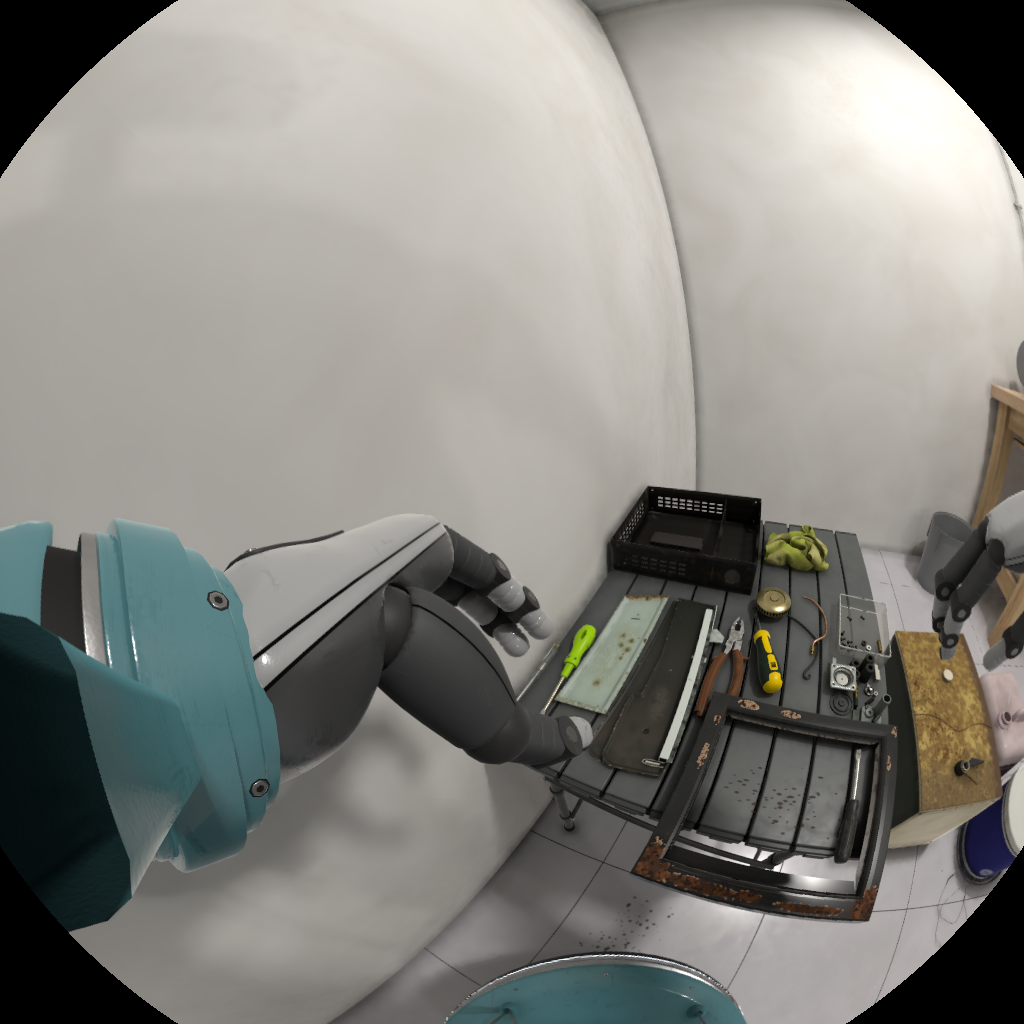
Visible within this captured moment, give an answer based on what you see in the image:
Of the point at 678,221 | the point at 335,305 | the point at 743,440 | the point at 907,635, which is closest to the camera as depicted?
the point at 335,305

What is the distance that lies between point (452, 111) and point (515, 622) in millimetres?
520

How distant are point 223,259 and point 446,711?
0.273 metres

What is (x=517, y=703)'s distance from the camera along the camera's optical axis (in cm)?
9.8

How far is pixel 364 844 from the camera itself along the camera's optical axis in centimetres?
27.3

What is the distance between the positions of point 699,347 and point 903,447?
97.8 centimetres

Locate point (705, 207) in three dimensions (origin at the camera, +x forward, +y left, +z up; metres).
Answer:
(0.917, -0.731, 1.151)

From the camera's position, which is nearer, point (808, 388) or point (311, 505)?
point (311, 505)

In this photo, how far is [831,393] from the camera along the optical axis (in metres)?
0.984

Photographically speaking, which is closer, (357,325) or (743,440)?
(357,325)

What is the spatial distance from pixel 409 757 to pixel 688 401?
138.8 centimetres

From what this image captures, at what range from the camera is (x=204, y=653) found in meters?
0.034

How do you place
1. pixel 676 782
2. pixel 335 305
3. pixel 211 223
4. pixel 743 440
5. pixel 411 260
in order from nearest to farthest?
pixel 211 223 → pixel 335 305 → pixel 411 260 → pixel 676 782 → pixel 743 440

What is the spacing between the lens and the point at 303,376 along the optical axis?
21.1cm

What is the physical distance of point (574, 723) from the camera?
12.2 cm

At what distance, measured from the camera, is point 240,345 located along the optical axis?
17.0cm

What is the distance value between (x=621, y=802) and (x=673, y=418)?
3.380ft

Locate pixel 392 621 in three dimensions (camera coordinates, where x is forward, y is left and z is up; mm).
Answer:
(78, 27, -25)

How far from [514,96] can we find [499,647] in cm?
80.8

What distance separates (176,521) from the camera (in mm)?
154

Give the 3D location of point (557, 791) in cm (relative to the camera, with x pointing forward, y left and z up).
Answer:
(47.4, -7.4, -45.2)

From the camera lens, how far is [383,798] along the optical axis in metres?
0.298

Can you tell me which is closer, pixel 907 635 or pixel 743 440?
pixel 907 635
